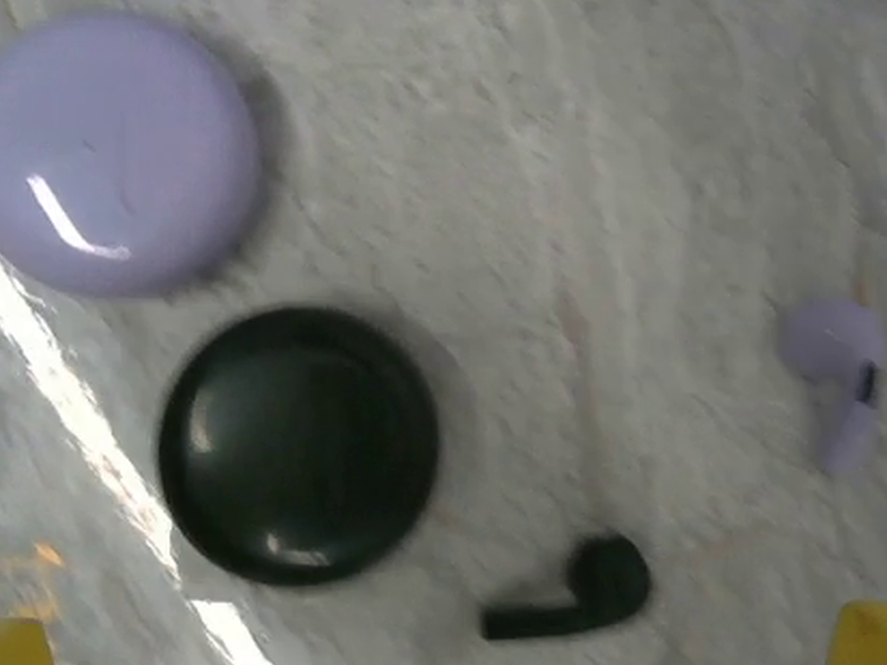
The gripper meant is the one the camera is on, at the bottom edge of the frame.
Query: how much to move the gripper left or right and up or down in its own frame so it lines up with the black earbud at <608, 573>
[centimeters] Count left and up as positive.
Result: (-3.0, -3.2)
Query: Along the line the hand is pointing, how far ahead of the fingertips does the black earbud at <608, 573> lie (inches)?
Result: 1.9
